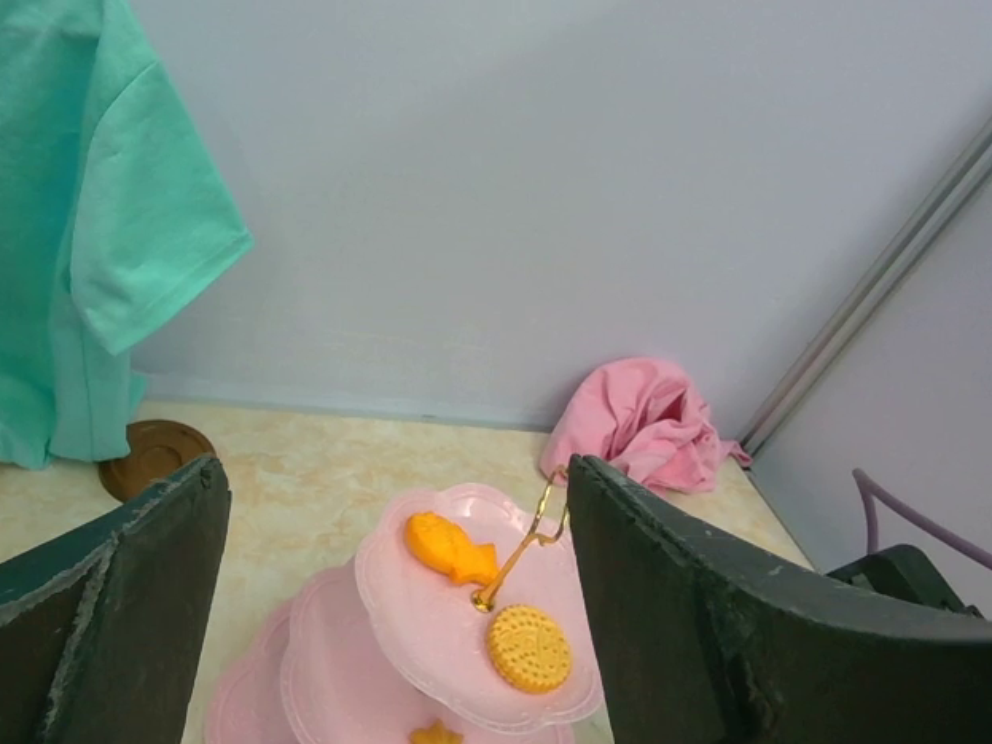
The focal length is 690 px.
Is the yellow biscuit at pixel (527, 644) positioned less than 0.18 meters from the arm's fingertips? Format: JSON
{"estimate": false}

